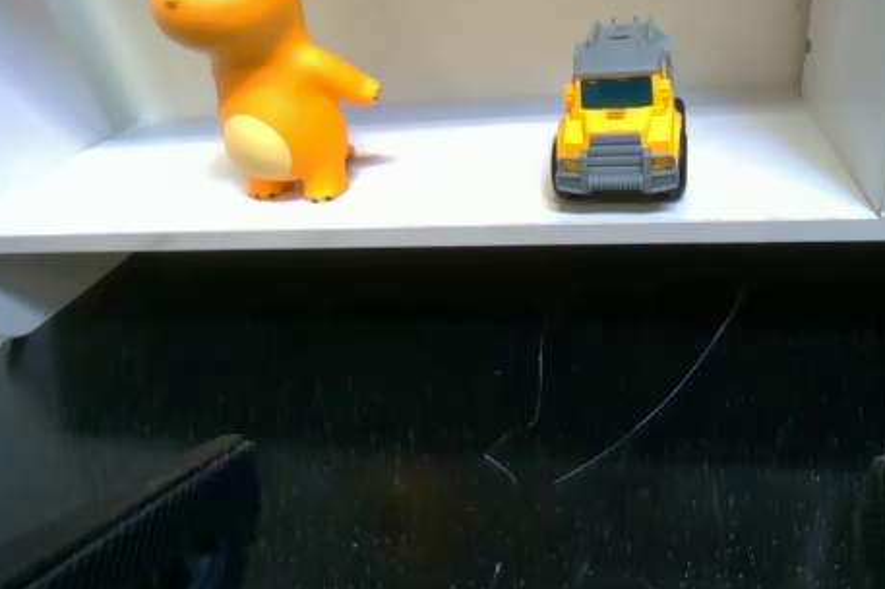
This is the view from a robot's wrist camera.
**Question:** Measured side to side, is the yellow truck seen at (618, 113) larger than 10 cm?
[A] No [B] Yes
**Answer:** A

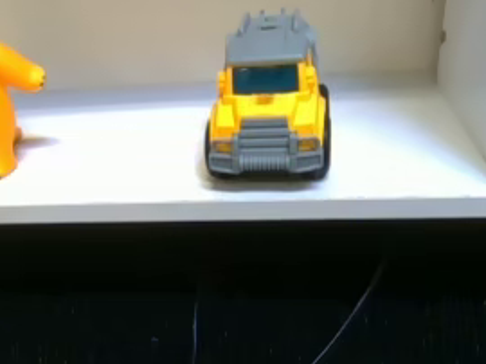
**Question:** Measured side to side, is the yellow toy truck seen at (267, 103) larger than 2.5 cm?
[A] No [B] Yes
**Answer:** B

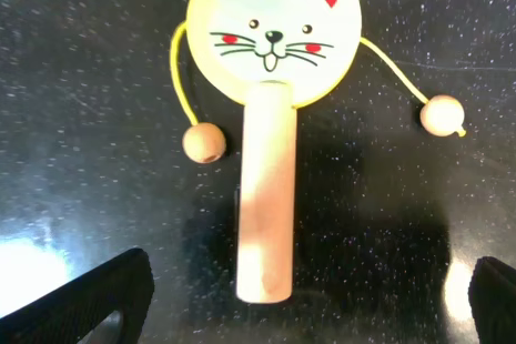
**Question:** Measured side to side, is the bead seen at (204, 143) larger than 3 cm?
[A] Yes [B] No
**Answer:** B

